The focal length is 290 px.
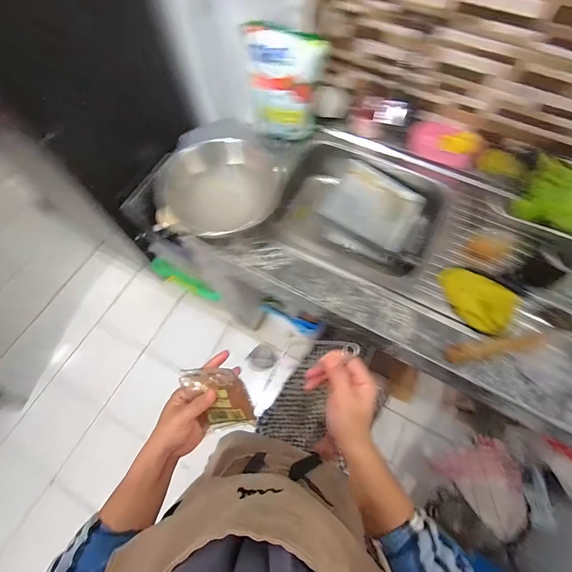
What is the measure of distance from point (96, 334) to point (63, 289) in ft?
1.18

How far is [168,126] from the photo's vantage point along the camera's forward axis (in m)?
1.45

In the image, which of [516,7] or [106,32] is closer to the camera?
[516,7]

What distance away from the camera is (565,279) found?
62.9cm

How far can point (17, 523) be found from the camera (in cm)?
116.7

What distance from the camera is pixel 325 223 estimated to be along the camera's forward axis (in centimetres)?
86.0

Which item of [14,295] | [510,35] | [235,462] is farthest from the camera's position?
[14,295]

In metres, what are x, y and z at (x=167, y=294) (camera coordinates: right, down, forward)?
(-0.596, 0.043, 1.479)

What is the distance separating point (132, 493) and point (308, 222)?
2.342ft

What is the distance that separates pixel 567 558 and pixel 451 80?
5.077 ft

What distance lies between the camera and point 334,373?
34.2cm

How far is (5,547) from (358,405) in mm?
1659

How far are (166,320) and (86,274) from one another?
62.1 cm

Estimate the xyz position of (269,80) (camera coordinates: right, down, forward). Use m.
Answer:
(-0.040, -0.511, 0.732)

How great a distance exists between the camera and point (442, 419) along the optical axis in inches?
46.70

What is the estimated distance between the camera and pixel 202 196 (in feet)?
2.36

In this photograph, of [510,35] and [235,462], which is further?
[510,35]

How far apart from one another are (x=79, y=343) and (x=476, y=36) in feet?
6.01

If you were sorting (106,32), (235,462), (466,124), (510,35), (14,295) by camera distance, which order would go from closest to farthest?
(235,462) → (510,35) → (466,124) → (106,32) → (14,295)

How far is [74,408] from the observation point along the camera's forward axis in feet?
4.42

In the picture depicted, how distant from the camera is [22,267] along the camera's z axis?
1697 mm

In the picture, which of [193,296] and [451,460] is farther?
[193,296]

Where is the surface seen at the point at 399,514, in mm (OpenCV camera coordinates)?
(125, 251, 324)
